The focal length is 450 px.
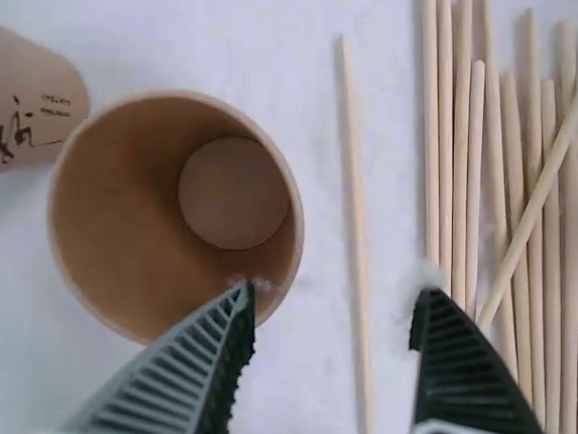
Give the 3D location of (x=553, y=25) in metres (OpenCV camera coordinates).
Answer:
(0.111, -0.080, 0.193)

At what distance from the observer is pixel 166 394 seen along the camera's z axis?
0.09m

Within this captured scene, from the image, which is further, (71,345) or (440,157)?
(71,345)

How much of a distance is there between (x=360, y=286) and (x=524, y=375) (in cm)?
8.5

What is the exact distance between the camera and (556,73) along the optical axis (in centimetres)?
19.5

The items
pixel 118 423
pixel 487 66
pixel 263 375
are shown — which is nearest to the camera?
pixel 118 423

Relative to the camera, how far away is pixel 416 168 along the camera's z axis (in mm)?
205

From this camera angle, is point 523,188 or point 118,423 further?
point 523,188

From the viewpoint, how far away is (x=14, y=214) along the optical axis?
0.23m

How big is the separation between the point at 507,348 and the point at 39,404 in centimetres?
23.8

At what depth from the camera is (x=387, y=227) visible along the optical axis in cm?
21.0

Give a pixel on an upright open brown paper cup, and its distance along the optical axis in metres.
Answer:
[177,210], 0.214 metres

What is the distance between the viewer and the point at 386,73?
201mm

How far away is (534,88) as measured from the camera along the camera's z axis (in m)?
0.20

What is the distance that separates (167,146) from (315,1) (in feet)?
0.30

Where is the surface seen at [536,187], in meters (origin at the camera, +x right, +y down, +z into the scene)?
(0.107, -0.013, 0.200)

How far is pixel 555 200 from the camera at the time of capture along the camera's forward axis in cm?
20.1

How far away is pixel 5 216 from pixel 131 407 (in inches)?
7.31
